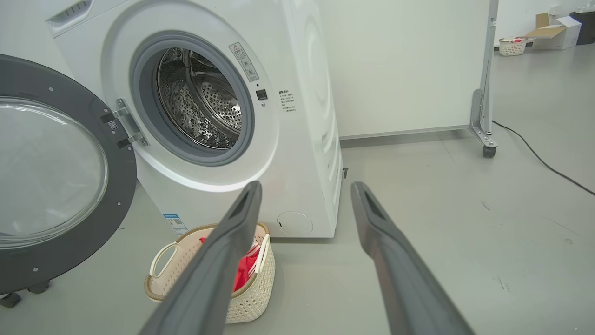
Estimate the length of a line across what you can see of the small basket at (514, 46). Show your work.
Physical size ≈ 22.2 cm
Opposite edges: (499, 46), (525, 46)
Apparent size = 525 - 499 = 26 px
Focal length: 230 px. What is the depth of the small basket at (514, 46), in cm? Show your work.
Depth = focal length · physical size / apparent size = 230 · 22.2 / 26 = 196.4 cm
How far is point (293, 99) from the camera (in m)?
0.45
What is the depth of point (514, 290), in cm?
44.6
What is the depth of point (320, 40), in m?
0.68
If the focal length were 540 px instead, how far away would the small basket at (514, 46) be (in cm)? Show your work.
Depth = focal length · physical size / apparent size = 540 · 22.2 / 26 = 461.1 cm
